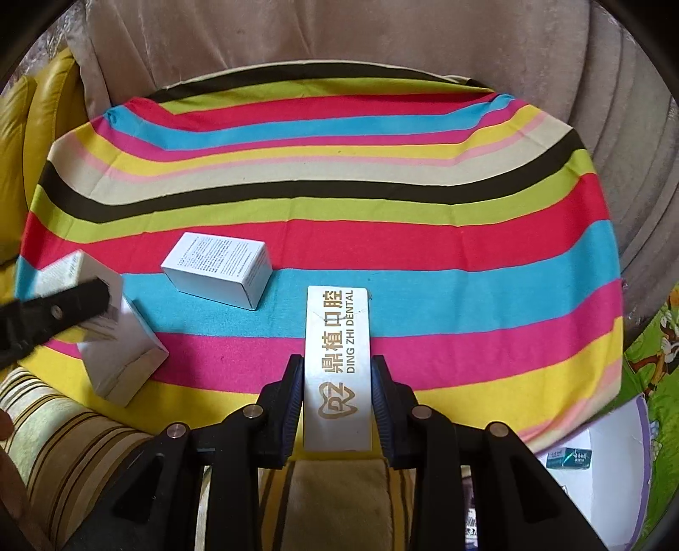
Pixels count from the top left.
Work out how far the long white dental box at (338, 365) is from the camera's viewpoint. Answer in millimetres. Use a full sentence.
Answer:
Along the camera's viewing axis, the long white dental box at (338, 365) is 114mm out.
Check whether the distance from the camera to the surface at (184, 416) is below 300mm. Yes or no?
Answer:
yes
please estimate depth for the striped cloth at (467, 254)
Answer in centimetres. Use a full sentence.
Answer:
The range from the camera to the striped cloth at (467, 254) is 23.8cm.
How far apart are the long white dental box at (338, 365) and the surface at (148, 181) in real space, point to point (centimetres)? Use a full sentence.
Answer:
The direct distance between the long white dental box at (338, 365) and the surface at (148, 181) works out to 45.2cm.
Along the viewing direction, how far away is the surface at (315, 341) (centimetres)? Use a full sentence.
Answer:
From where the picture was taken, the surface at (315, 341) is about 11.9cm away.
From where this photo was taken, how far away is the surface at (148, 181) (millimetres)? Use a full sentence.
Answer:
Measured from the camera, the surface at (148, 181) is 337mm away.
